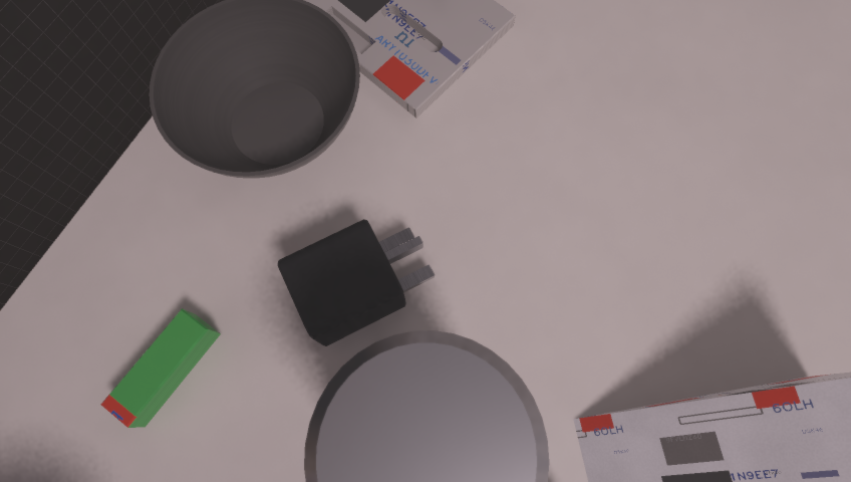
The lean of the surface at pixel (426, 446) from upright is 90°.
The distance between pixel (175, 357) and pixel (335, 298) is 84 mm.
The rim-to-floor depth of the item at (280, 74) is 41 mm.
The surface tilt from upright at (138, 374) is 90°.
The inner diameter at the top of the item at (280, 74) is 99 mm.
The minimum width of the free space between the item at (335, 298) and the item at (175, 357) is 44 mm.
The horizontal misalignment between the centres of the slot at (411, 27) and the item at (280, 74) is 95 mm.
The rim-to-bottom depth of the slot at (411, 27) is 8 mm.
